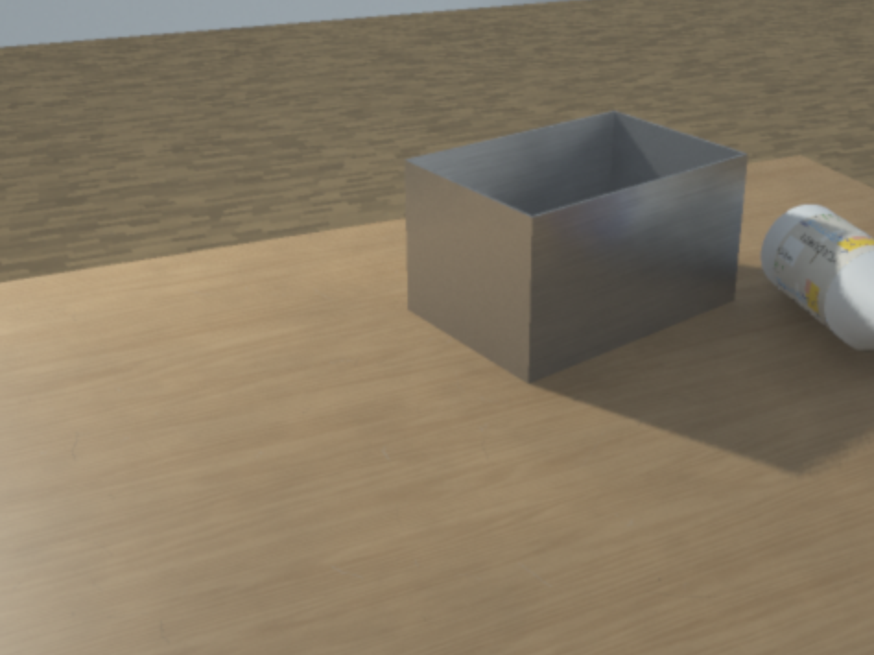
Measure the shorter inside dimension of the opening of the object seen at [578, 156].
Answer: 9.9 cm
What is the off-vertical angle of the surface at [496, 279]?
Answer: 0°
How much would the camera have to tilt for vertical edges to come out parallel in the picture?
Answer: 27°
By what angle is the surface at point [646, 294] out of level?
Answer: 90°
